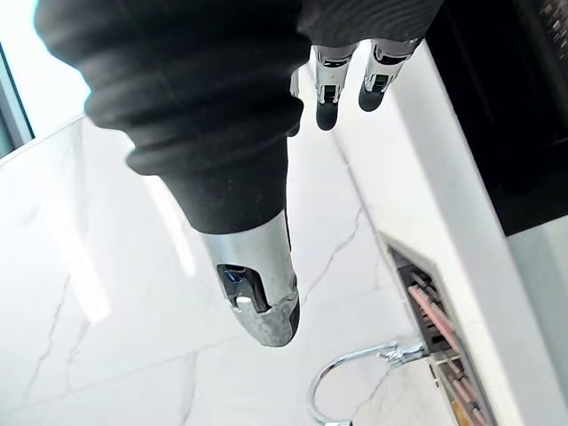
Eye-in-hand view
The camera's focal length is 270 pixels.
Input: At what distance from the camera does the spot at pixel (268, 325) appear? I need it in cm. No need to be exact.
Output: 8 centimetres
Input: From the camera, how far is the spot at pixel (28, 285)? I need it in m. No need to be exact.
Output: 0.85 metres
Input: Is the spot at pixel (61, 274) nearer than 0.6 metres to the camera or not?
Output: No
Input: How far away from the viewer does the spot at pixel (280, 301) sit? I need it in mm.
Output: 80 millimetres
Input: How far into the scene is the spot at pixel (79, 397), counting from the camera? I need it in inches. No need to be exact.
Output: 33 inches
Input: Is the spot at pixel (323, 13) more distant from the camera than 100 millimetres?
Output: No
